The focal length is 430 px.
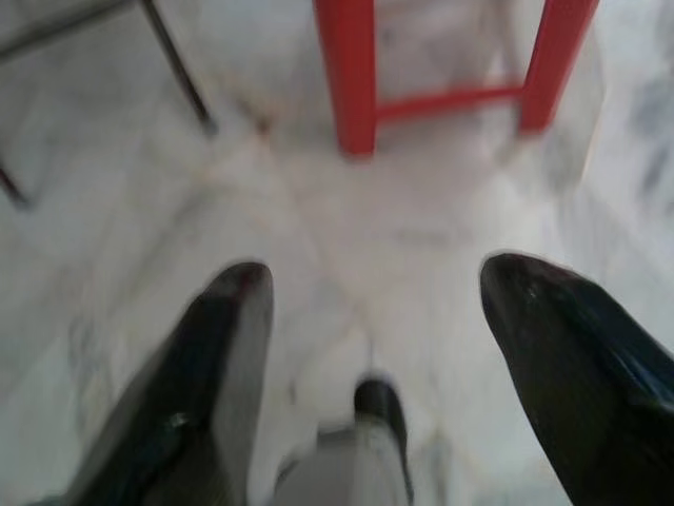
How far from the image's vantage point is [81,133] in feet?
2.76

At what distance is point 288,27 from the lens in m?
0.79

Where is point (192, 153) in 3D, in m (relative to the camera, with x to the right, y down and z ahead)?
(-0.272, -0.184, 0.794)

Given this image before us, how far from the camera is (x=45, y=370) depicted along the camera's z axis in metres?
0.79

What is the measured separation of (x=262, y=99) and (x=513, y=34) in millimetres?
438

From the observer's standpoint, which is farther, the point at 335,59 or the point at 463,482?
the point at 463,482

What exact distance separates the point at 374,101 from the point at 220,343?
20.82 inches

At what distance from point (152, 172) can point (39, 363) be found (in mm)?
413

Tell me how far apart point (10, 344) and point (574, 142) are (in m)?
1.06

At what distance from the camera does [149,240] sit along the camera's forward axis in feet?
2.58

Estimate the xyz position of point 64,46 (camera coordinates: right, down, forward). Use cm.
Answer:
(-56.3, -42.3, 87.2)

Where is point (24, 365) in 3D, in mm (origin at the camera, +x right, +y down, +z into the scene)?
(-590, 213, 800)

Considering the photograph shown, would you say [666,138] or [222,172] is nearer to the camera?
[666,138]

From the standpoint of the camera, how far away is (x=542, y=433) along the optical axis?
7.8 cm

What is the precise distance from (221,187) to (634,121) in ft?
2.18

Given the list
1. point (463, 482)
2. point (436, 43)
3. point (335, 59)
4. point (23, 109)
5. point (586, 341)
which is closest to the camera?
point (586, 341)

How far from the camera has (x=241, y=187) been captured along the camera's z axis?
764 millimetres

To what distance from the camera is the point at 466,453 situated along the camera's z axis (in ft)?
1.92

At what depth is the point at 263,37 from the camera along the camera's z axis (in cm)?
79.9

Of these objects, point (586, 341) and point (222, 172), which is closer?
point (586, 341)

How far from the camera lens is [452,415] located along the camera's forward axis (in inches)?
23.48

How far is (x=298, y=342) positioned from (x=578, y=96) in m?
0.57

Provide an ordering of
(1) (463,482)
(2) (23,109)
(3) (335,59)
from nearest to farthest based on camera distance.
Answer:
(3) (335,59) < (1) (463,482) < (2) (23,109)
